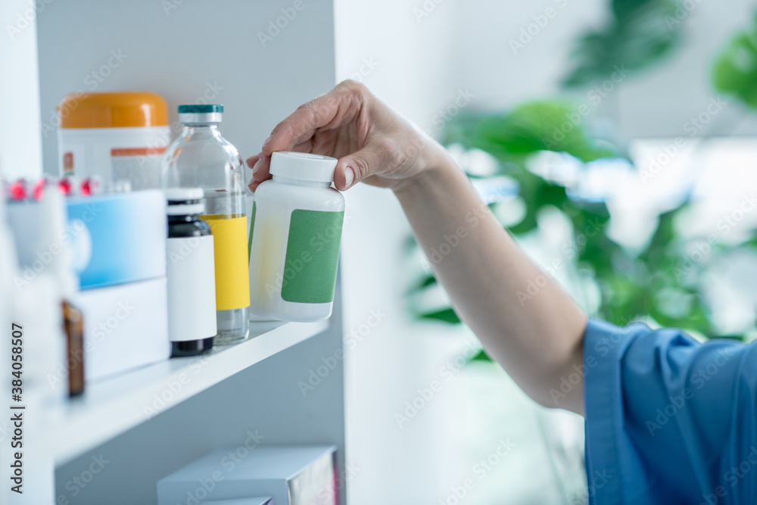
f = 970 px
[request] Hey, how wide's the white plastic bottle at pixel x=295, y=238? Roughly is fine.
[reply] Approximately 5 centimeters
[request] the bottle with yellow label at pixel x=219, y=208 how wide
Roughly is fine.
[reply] Approximately 5 centimeters
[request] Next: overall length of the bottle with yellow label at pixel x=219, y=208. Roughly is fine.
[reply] Approximately 15 centimeters
